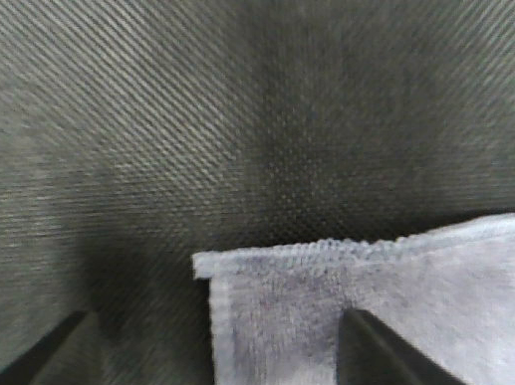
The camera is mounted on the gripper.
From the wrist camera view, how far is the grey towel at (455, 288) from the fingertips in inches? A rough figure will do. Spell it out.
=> two inches
